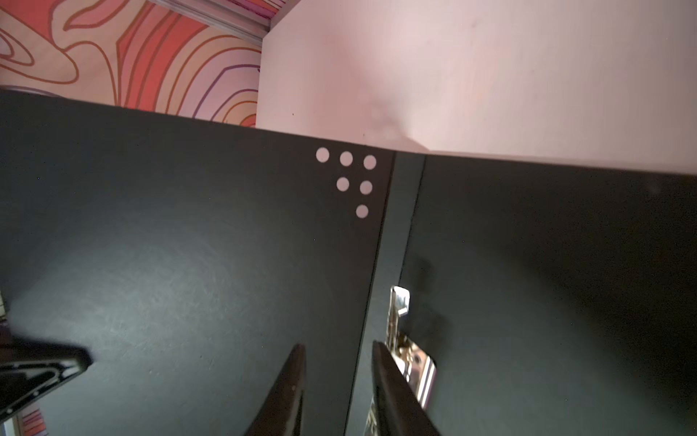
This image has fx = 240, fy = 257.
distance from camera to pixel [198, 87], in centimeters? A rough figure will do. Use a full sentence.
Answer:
The range from the camera to pixel [198, 87] is 45 cm.
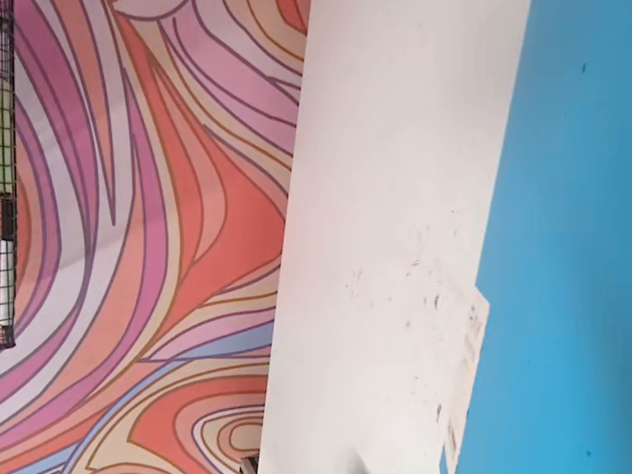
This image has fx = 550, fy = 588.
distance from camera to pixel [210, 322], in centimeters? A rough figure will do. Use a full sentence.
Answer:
The range from the camera to pixel [210, 322] is 67 cm.
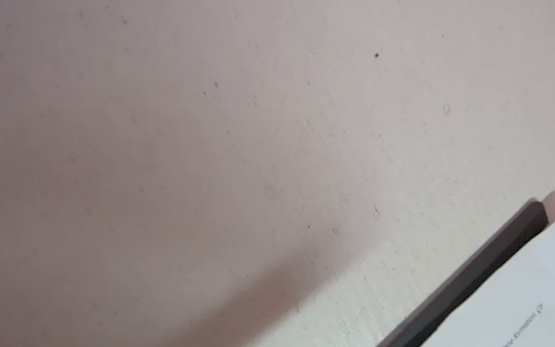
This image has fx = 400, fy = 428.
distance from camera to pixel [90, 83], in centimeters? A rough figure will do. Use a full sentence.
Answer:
The range from the camera to pixel [90, 83] is 10 cm.
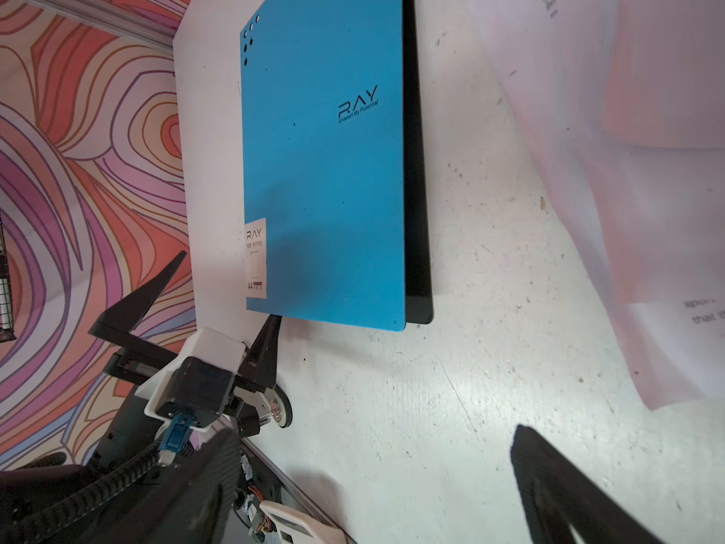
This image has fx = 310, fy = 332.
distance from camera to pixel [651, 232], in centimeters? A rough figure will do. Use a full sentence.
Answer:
The range from the camera to pixel [651, 232] is 13 cm.
